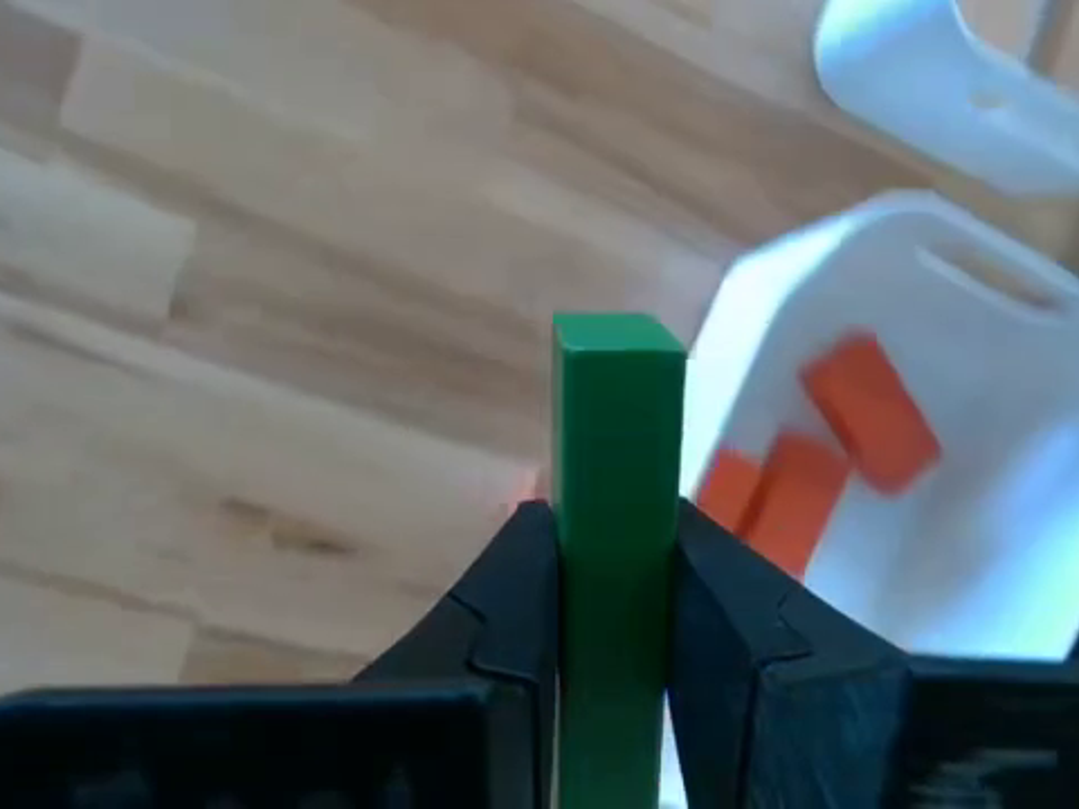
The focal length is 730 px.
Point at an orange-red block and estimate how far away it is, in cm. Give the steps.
Location: (855, 385)
Endpoints: (832, 351), (915, 479)
Span in pixels = sqrt((915 - 832)^2 + (479 - 351)^2) = 153 px
Real span: about 6.5 cm
Depth = focal length * real span / span in pixels = 730 * 6.5 / 153 = 31.0 cm
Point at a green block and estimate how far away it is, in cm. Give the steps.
Location: (619, 360)
Endpoints: (563, 561), (671, 561)
Span in pixels = 671 - 563 = 108 px
Real span: about 1.3 cm
Depth = focal length * real span / span in pixels = 730 * 1.3 / 108 = 8.8 cm
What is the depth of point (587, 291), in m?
0.278
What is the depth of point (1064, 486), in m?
0.287
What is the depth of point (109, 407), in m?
0.251
